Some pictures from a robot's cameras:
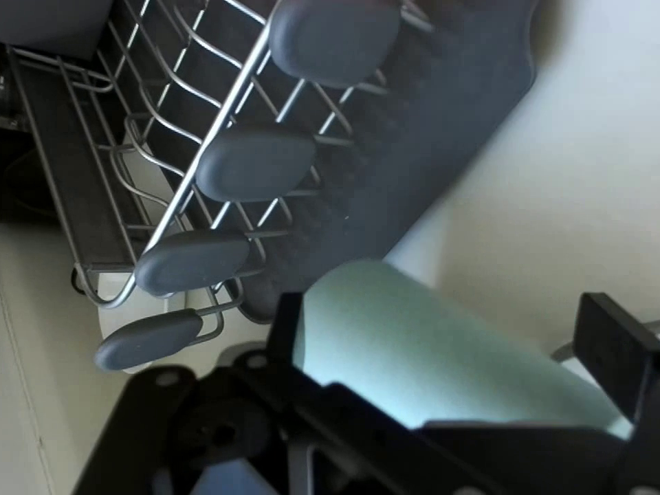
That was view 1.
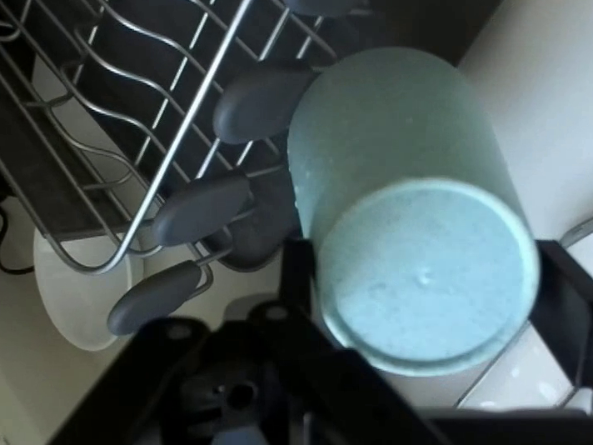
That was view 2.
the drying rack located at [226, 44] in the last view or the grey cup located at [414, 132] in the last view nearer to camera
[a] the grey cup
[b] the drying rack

a

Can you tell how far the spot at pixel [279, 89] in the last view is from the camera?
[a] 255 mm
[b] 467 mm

a

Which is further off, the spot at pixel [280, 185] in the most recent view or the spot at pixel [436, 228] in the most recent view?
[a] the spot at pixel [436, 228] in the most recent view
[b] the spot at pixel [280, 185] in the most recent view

b

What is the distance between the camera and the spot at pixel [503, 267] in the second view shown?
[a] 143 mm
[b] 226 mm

a

